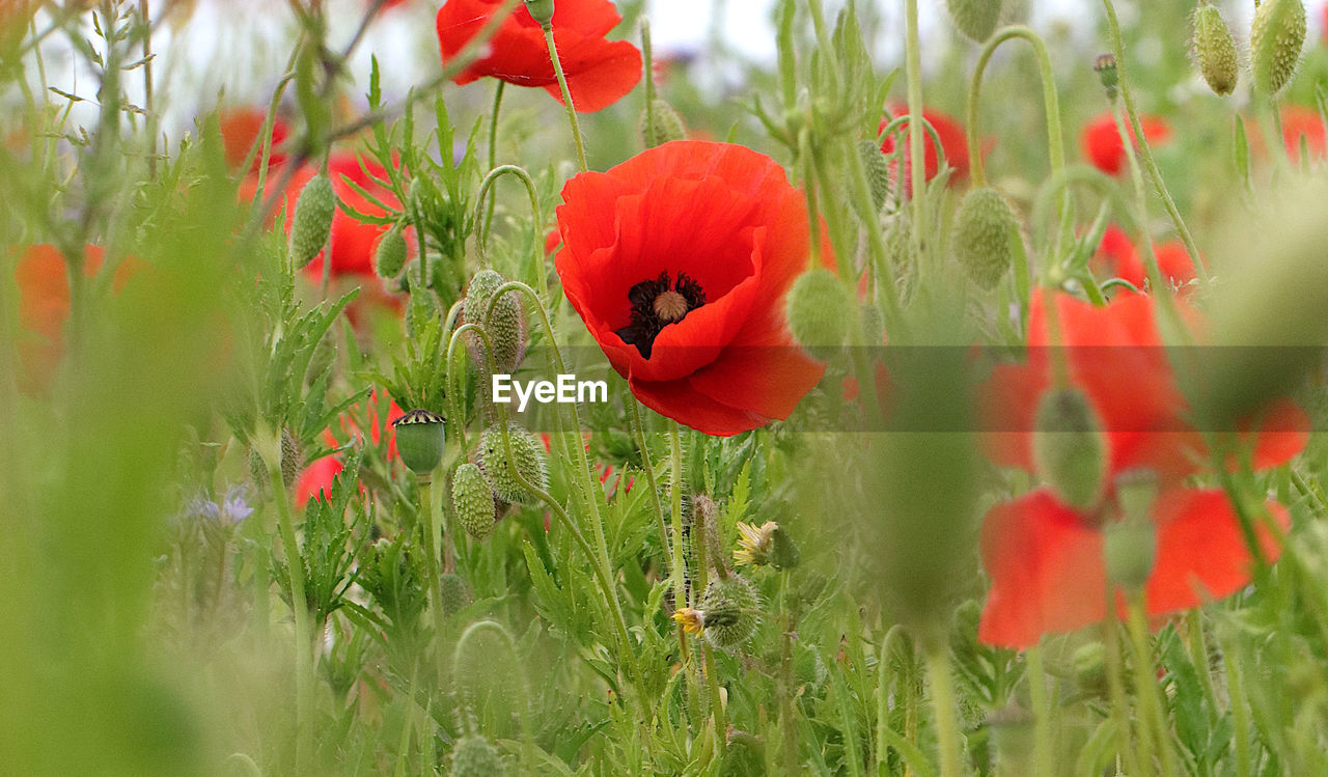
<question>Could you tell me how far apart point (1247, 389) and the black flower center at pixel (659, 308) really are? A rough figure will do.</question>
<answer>Approximately 0.21 m.</answer>
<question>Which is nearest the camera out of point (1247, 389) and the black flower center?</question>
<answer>It's point (1247, 389).</answer>
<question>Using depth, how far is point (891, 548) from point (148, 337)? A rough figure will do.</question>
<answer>Estimated: 0.12 m.</answer>
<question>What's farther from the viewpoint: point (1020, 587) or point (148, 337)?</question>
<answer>point (1020, 587)</answer>
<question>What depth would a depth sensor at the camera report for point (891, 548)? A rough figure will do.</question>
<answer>About 0.29 m.</answer>
